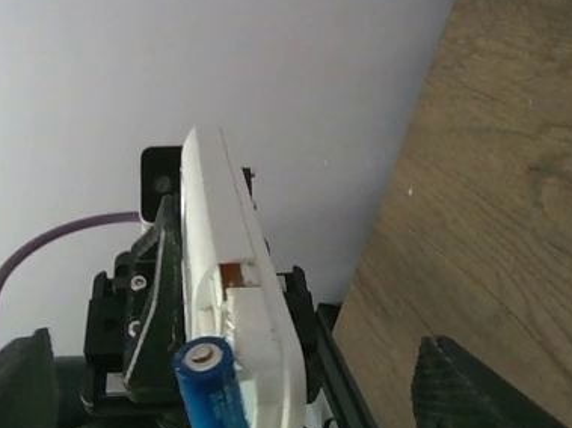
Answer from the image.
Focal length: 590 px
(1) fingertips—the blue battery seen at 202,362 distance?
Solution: 1.1 cm
